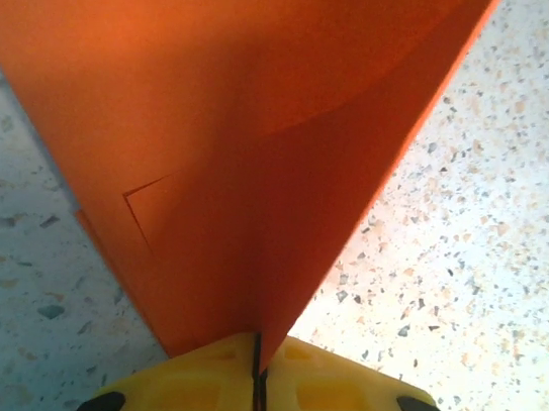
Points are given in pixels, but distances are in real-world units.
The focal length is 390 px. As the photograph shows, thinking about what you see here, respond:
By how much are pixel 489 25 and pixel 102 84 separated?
0.386 ft

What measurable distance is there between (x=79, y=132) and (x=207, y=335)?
0.050 metres

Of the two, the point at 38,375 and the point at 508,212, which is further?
the point at 508,212

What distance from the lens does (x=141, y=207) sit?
0.077 meters

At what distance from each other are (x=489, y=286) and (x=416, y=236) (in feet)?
0.128

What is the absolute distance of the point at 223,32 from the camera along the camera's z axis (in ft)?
0.266

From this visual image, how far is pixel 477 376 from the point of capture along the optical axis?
134 mm

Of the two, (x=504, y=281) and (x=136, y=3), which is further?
(x=504, y=281)

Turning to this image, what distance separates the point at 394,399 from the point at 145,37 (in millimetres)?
77

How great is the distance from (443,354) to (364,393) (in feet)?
0.244

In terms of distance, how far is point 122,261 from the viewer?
0.077 meters

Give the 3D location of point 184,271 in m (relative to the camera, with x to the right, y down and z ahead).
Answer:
(-0.019, 0.014, 0.081)

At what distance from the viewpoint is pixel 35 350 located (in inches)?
2.89

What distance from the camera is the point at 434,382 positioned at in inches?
4.91

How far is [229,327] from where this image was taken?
0.287ft

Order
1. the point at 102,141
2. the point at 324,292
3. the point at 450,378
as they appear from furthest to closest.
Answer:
the point at 450,378
the point at 324,292
the point at 102,141

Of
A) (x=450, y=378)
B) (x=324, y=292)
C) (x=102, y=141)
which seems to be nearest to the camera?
(x=102, y=141)

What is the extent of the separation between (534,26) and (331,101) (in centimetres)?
9.8

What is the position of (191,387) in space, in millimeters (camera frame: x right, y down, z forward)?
(-15, 32, 68)

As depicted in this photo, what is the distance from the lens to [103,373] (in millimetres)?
79

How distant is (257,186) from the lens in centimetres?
8.6

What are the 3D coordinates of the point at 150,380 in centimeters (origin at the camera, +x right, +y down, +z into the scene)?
(-2.1, 3.0, 6.6)

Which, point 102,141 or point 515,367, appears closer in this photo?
point 102,141
